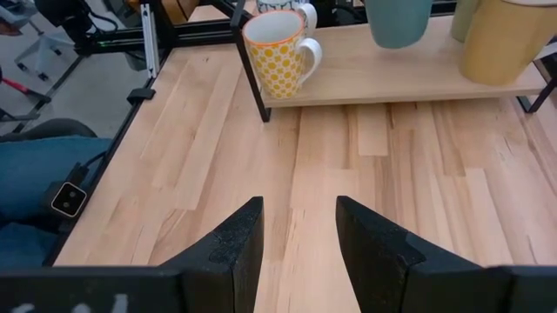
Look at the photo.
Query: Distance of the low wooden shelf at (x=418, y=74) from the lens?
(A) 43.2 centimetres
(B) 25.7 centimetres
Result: A
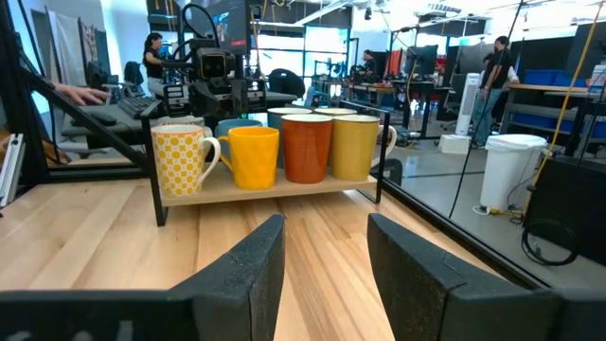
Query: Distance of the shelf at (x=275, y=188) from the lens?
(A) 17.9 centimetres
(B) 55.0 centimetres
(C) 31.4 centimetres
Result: B
